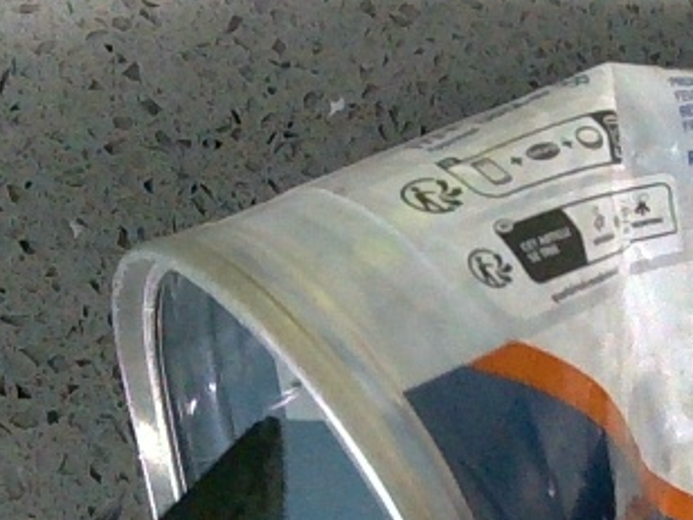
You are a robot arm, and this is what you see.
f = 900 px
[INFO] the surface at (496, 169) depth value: 4.1 inches
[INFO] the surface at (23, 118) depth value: 4.8 inches
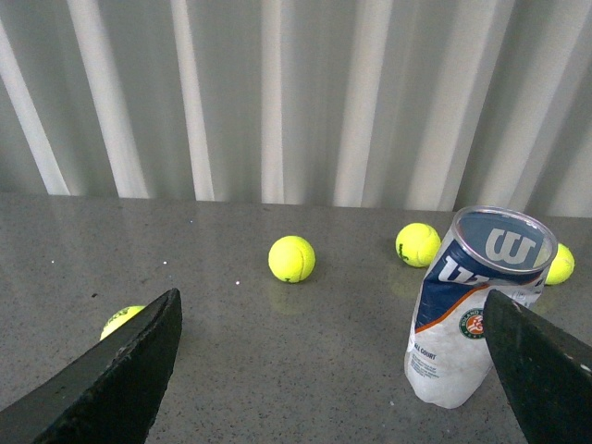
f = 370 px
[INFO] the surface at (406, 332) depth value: 18.5 inches
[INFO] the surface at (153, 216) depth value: 27.0 inches
